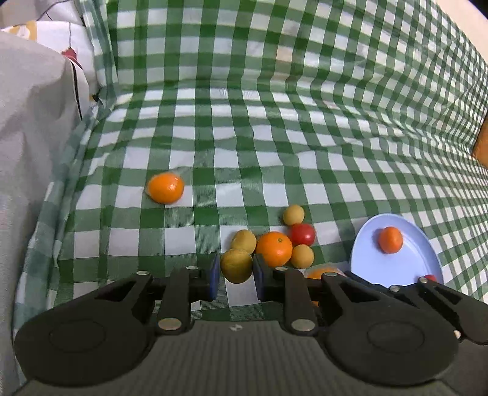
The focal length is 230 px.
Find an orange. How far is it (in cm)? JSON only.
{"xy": [275, 246], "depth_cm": 22.1}
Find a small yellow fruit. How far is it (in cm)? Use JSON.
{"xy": [244, 239], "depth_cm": 22.5}
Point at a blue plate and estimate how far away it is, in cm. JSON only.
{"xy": [415, 260], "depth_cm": 25.6}
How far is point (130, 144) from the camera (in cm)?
28.0
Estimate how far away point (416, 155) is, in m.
0.418
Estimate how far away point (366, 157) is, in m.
0.362
